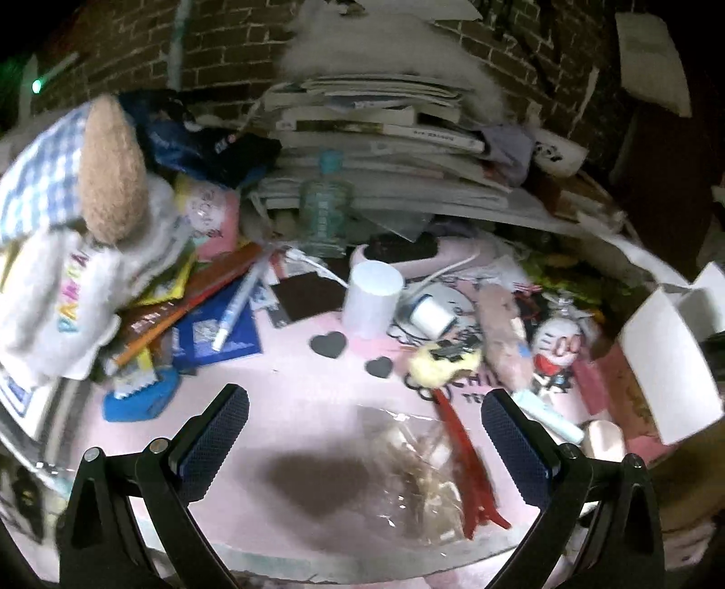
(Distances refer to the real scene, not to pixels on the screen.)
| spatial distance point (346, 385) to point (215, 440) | 124 mm |
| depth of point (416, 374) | 192 mm |
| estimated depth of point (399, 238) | 262 mm |
